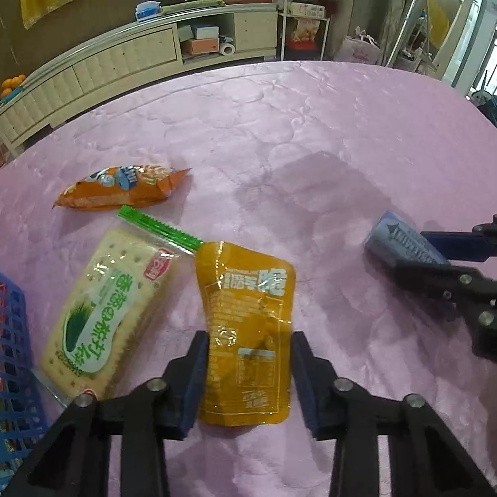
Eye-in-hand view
grip width for the yellow pack seen at 247,288 ... 3.8 centimetres
camera depth of the yellow pack seen at 247,288 ... 12.0 centimetres
